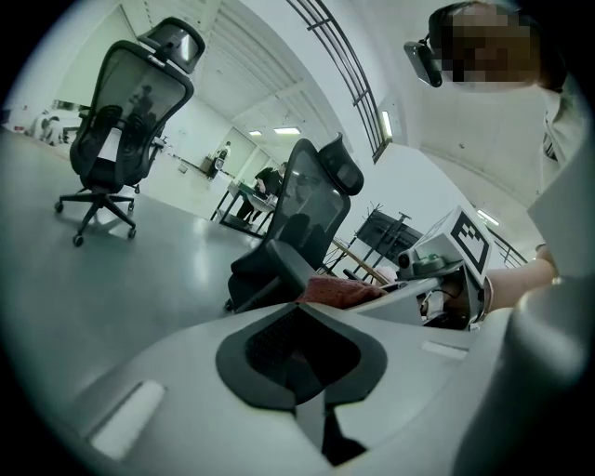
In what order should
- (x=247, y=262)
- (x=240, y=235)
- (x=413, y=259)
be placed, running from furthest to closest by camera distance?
1. (x=240, y=235)
2. (x=247, y=262)
3. (x=413, y=259)

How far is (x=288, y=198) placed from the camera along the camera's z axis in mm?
478

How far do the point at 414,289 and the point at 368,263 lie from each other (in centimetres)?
247.5

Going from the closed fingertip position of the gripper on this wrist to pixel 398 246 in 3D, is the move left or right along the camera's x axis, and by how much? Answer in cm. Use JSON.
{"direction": "right", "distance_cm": 165.9}

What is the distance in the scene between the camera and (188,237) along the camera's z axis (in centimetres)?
110.0

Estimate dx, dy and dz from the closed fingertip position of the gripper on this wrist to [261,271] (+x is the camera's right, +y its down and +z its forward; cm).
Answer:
(-14.4, 8.5, 41.3)

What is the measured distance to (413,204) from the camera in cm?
226.0

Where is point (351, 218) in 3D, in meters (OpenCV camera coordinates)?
(1.208, -0.379, 2.956)

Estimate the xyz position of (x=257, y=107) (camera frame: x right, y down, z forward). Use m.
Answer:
(-1.033, -3.426, 2.878)

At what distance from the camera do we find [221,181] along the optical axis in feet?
12.90

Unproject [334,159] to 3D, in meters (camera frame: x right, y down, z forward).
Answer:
(0.161, -0.331, 0.551)

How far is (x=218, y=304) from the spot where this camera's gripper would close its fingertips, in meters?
0.91

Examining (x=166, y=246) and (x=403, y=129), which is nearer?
(x=166, y=246)

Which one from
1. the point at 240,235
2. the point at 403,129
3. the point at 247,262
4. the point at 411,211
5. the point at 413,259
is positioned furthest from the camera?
the point at 403,129

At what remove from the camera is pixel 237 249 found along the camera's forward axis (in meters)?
1.53

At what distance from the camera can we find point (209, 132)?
4.31m

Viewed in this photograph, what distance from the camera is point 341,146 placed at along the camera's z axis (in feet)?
1.72

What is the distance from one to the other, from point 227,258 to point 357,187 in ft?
4.06

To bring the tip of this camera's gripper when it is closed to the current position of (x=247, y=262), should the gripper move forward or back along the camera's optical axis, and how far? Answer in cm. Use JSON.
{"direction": "forward", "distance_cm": 36.2}

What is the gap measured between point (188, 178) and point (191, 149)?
2185 millimetres

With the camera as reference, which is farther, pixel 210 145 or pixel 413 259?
pixel 210 145

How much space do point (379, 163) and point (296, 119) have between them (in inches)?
89.96

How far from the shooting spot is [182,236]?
3.458ft

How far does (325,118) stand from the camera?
2245 millimetres

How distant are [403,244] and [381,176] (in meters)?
1.78

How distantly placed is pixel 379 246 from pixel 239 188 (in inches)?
93.00

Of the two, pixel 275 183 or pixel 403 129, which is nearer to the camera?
pixel 275 183
